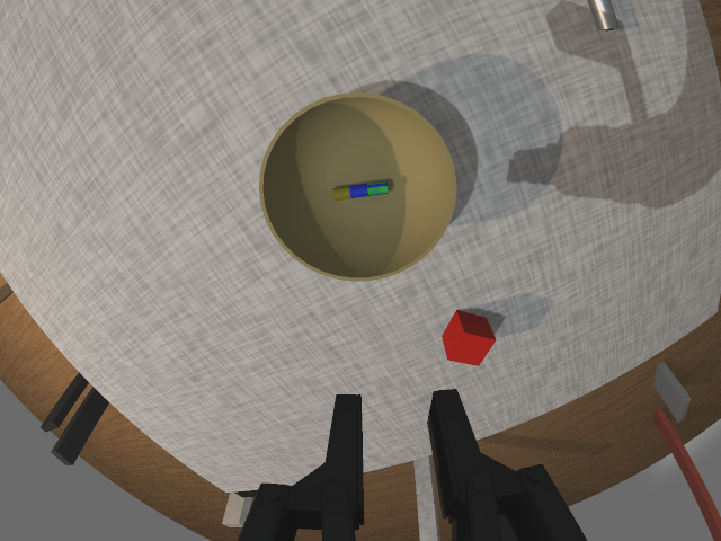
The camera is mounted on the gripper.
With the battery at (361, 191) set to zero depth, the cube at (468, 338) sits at 4 centimetres.
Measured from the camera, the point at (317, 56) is 23 centimetres away.
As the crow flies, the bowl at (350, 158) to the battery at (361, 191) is 3 centimetres.
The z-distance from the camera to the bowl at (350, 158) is 27 centimetres.
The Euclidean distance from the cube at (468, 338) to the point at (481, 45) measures 26 centimetres.
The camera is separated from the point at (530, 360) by 37 centimetres.
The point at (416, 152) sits 25 centimetres from the camera.
